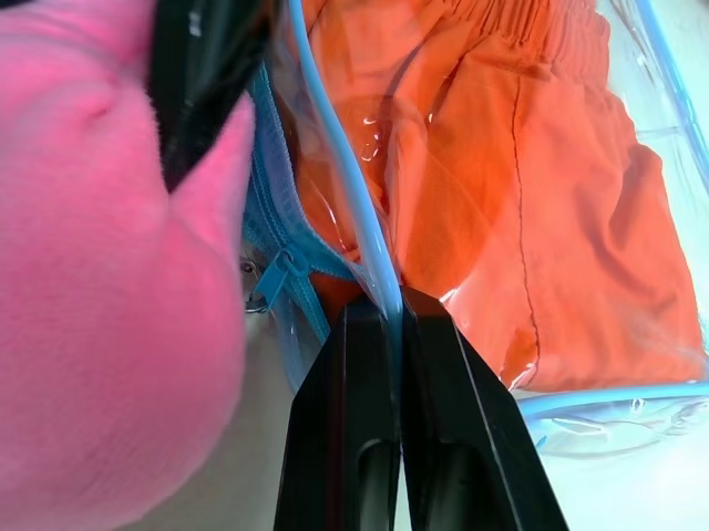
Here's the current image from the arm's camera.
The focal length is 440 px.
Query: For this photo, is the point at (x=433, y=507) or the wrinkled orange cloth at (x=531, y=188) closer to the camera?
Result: The point at (x=433, y=507), I think.
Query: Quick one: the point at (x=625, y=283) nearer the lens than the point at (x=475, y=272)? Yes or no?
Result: No.
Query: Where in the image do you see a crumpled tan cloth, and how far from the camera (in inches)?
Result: I don't see the crumpled tan cloth anywhere in the frame.
